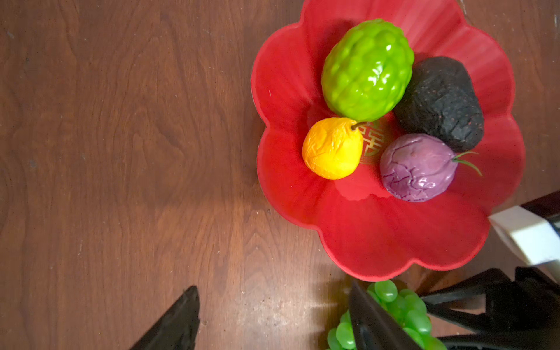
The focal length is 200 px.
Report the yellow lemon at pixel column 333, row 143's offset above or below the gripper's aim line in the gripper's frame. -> up 4.0 centimeters
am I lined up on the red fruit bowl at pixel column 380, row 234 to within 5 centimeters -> no
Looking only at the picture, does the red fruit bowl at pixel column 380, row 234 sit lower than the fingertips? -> no
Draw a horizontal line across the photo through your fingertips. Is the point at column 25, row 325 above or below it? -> below
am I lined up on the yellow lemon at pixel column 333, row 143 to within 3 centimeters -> no
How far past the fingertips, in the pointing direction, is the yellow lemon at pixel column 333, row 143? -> 9.3 centimeters
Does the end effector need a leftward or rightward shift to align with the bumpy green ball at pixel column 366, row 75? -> right
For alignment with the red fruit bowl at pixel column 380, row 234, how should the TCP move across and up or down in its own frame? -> right 9.8 centimeters, down 3.5 centimeters
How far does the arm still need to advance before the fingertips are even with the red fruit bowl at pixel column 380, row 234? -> 7.7 centimeters
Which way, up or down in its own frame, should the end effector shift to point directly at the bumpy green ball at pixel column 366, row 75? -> up
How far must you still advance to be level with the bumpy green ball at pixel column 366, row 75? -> 11.5 centimeters
